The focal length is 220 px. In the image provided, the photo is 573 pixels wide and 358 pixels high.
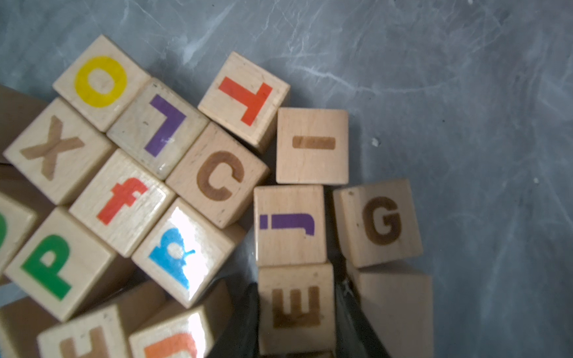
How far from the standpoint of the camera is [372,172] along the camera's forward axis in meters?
0.119

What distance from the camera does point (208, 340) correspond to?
8.3 centimetres

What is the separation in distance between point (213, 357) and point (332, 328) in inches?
1.68

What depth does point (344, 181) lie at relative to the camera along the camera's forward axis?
8.8 cm

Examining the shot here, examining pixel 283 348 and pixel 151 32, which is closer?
pixel 283 348

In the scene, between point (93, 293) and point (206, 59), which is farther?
point (206, 59)

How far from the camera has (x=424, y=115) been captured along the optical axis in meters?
0.122

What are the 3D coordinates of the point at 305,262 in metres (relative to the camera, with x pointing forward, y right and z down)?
(0.086, 0.008, 0.029)

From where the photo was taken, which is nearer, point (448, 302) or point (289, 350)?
point (289, 350)

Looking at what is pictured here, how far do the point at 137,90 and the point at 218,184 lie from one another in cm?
4.9

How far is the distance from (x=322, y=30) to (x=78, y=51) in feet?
0.436

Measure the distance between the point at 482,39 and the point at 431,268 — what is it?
0.418 ft

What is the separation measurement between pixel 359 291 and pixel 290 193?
0.144ft

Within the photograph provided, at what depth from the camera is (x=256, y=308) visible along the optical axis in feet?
0.283

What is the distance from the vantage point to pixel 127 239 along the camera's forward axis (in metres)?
0.085

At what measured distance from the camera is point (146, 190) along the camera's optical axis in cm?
8.6

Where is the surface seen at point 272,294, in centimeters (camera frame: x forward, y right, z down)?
(8.4, -0.5, 4.0)

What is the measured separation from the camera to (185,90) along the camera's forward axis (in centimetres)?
11.8

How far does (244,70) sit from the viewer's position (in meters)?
0.091

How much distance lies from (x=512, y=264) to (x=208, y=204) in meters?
0.157

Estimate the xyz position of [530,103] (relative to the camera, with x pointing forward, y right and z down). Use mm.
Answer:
(124, 141, -41)
